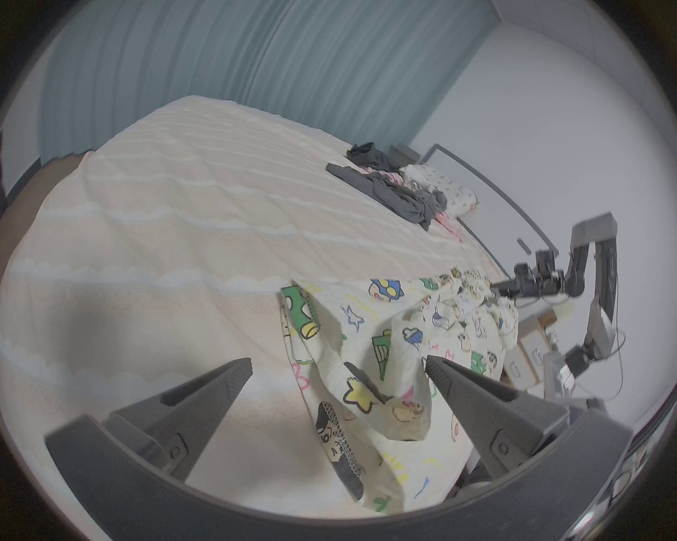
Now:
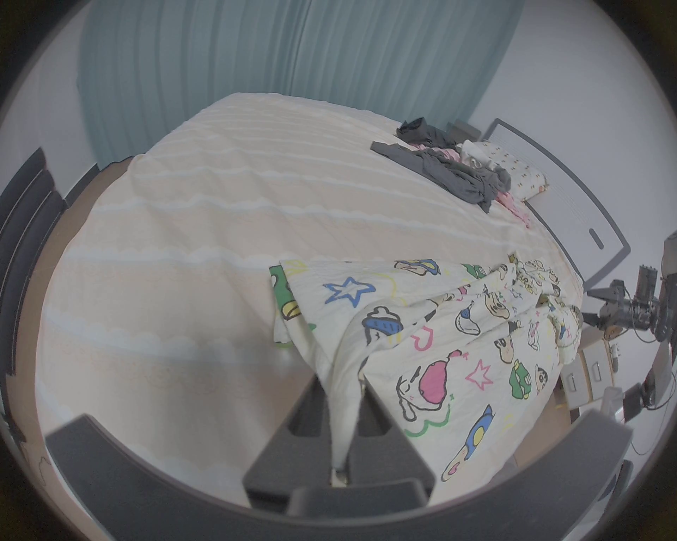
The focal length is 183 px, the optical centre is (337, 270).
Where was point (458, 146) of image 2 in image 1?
[401, 170]
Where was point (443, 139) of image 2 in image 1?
[388, 163]
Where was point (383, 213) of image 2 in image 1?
[346, 234]
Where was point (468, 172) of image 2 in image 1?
[411, 195]
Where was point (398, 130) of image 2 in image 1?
[348, 152]
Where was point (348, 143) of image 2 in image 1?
[306, 162]
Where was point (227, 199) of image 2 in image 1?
[196, 214]
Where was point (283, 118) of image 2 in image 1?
[242, 130]
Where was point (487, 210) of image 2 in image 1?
[426, 229]
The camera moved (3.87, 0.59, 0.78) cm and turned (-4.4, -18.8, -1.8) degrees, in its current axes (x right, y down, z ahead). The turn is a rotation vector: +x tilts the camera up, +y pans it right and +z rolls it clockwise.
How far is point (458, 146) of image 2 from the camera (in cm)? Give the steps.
In image 1: (401, 170)
Lens distortion: too large to triangulate
Estimated depth ≈ 56.6 cm
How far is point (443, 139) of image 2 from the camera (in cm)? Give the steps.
In image 1: (388, 163)
Lens distortion: too large to triangulate
Estimated depth ≈ 56.7 cm
